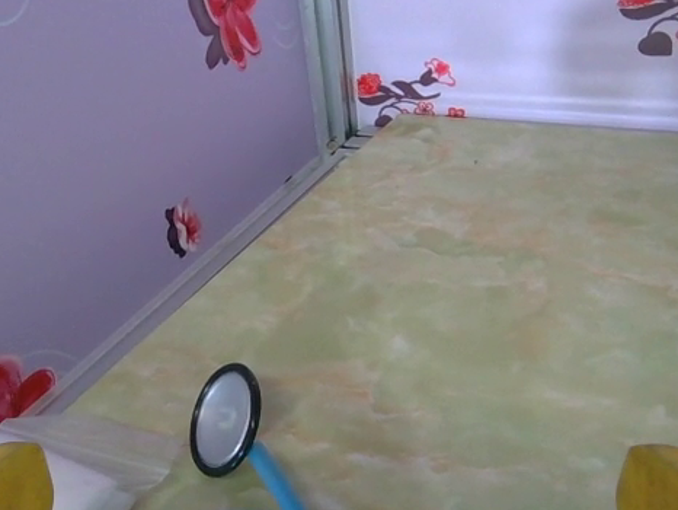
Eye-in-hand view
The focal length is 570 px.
How far does the blue-tubed stethoscope near (x=224, y=420) lie from the point of view of this shot?
1: 9.2 inches
2: 19.9 inches
3: 42.8 inches
Answer: 1
Depth of the spot at pixel (x=432, y=108) minus depth of the spot at pixel (x=25, y=311)?
1: 2.9 inches
2: 9.0 inches
3: 6.2 inches
4: 4.3 inches
Answer: 2
Are the camera and the spot at pixel (x=473, y=480) separated by more than 4 inches?
1: Yes
2: No
Answer: 1
I'd like the distance from the camera to the spot at pixel (x=543, y=445).
1: 5.6 inches
2: 3.4 inches
3: 9.0 inches
Answer: 3
Estimate, in the real 3D scene, the distance from the blue-tubed stethoscope near (x=224, y=420) to the spot at pixel (x=432, y=108).
1: 16.1 inches
2: 3.6 inches
3: 34.1 inches
4: 7.6 inches
Answer: 1
From this vantage point, how far off is the spot at pixel (x=384, y=163)?
1: 18.6 inches
2: 38.9 inches
3: 8.9 inches
4: 4.2 inches
Answer: 1
i need the depth for the spot at pixel (x=271, y=42)
1: 36.5 inches
2: 10.5 inches
3: 68.2 inches
4: 19.5 inches
Answer: 4
How far into the scene is the spot at pixel (x=649, y=245), counting from the camera?
1: 20.8 inches
2: 13.3 inches
3: 8.5 inches
Answer: 2
